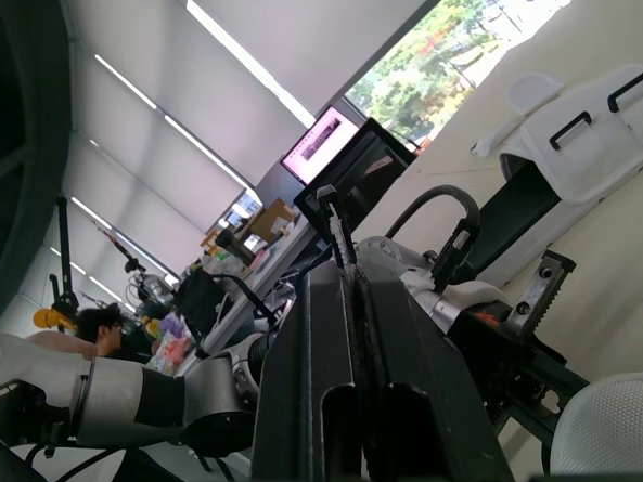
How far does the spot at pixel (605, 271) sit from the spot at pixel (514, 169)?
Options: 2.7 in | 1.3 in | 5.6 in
5.6 in
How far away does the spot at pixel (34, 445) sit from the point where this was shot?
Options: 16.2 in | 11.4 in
11.4 in
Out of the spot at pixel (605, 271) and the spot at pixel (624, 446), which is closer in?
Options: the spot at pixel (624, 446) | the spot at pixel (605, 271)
the spot at pixel (624, 446)
